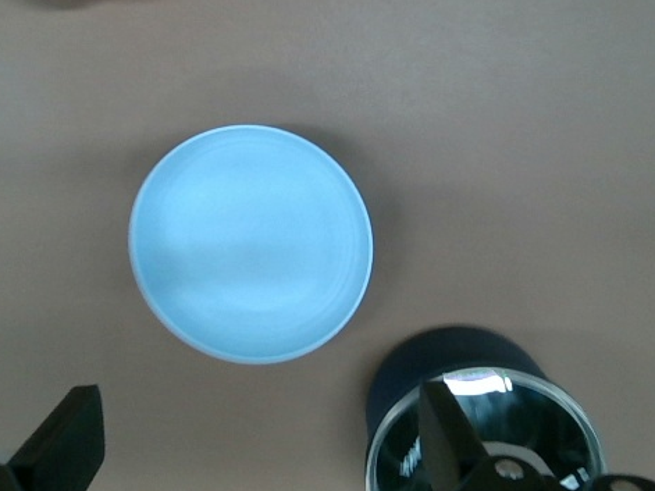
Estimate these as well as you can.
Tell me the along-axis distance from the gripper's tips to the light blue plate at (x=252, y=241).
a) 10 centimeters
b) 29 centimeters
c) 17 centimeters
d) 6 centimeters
b) 29 centimeters
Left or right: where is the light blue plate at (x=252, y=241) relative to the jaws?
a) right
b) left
b) left
